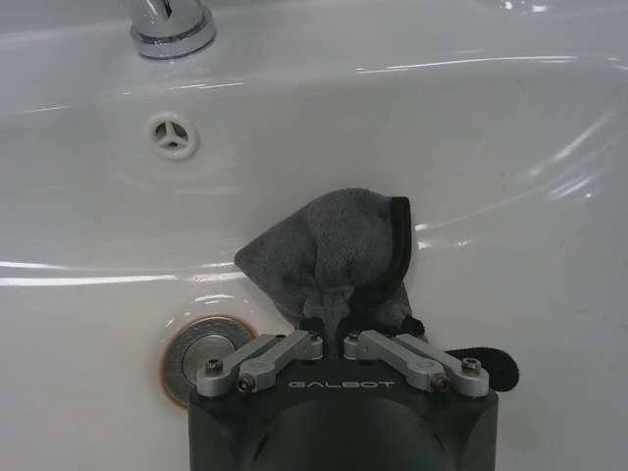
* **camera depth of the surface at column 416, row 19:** 23.6 centimetres.
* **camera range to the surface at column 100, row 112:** 22.9 centimetres.
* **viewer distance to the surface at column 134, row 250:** 28.3 centimetres.
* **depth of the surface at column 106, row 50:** 25.1 centimetres.
